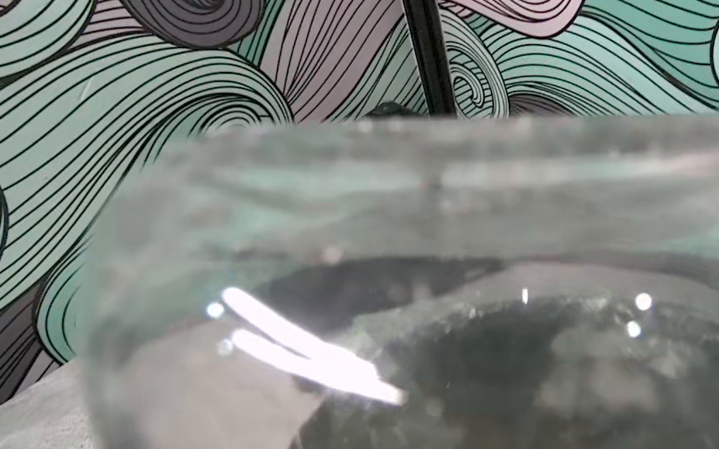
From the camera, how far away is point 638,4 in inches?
16.26

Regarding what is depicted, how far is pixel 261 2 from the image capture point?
0.607 m

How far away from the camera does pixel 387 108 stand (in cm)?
73.7

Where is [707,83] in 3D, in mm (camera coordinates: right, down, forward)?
(291, -113, 386)

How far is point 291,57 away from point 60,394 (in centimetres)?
39.1

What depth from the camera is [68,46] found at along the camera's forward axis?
0.552 metres

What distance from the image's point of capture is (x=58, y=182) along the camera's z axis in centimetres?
59.4

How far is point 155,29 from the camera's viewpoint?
0.576 metres

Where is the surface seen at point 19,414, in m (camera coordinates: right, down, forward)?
(-0.300, 0.167, 0.576)

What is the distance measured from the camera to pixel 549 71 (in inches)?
21.51

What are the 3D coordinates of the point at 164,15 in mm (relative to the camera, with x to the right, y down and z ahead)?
(-172, -184, 574)

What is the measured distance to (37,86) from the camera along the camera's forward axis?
0.555 meters

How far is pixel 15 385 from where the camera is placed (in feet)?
2.154
